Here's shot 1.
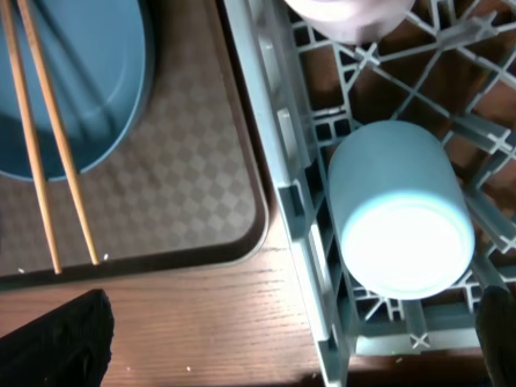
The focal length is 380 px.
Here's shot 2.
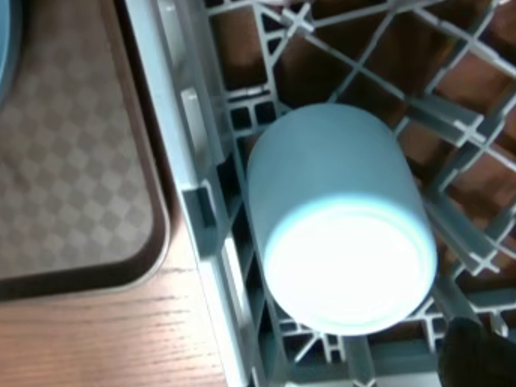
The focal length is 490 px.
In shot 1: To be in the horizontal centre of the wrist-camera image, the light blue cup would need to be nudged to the left.
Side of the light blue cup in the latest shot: right.
